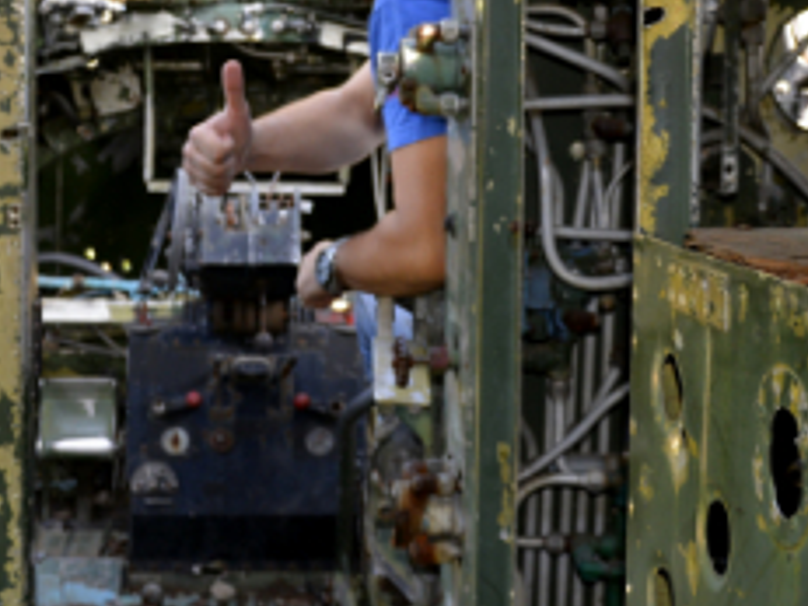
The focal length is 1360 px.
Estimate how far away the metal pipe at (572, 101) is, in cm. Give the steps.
Endpoints: (523, 104), (634, 100)
True size: about 23.8 cm
Apparent size = sqrt((634 - 523)^2 + (104 - 100)^2) = 111 px
Distance from the camera = focal length * true size / apparent size = 1360 * 23.8 / 111 = 291.6 cm
